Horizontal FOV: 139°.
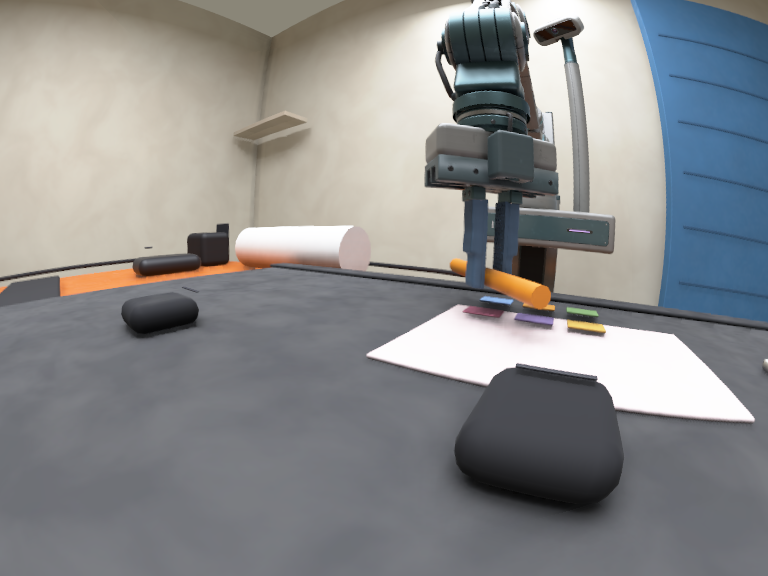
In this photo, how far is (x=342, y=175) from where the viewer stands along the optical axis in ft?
5.97

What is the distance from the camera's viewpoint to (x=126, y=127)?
1.31 metres

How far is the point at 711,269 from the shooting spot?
2.523 feet

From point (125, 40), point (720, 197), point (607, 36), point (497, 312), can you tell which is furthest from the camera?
point (125, 40)

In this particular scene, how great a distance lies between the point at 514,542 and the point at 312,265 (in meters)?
0.63

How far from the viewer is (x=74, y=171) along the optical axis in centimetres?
109.1

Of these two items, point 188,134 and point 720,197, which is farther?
point 188,134

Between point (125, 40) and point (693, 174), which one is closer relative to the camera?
point (693, 174)

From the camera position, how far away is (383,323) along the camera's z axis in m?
0.25

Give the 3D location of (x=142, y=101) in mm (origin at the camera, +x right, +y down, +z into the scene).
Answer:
(-1537, -1187, 1347)

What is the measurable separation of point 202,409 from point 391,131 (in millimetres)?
1761

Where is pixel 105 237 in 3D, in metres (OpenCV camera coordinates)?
(-1.655, -0.300, 1.350)

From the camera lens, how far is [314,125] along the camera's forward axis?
74.37 inches

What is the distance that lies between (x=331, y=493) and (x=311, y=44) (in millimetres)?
2613

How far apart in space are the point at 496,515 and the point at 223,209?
2431 millimetres

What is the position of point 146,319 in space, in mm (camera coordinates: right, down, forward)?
(-166, 22, 177)

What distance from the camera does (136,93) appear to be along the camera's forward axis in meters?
1.29

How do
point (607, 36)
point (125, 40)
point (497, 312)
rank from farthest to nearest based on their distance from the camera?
point (125, 40) → point (607, 36) → point (497, 312)

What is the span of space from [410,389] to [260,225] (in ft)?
7.92

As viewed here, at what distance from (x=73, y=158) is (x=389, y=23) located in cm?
206.5

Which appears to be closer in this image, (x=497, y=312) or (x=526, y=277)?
(x=497, y=312)

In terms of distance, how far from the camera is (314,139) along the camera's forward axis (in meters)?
1.90

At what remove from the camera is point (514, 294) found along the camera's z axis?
0.21 meters
